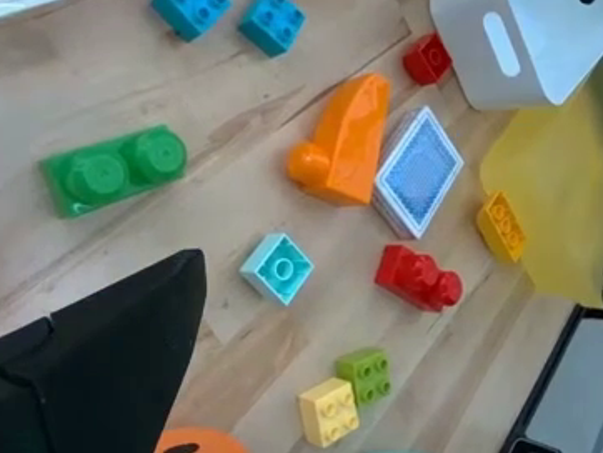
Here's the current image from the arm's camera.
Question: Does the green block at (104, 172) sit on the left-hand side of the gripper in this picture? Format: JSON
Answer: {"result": true}

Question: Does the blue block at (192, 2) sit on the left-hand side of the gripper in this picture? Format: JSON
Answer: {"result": true}

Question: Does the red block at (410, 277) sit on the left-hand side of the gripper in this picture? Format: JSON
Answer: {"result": false}

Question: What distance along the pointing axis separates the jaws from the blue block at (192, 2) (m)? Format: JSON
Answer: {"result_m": 0.230}

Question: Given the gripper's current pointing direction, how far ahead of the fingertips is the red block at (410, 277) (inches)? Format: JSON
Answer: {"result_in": 9.9}

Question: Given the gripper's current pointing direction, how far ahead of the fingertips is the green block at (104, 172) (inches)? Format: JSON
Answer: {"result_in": 5.7}

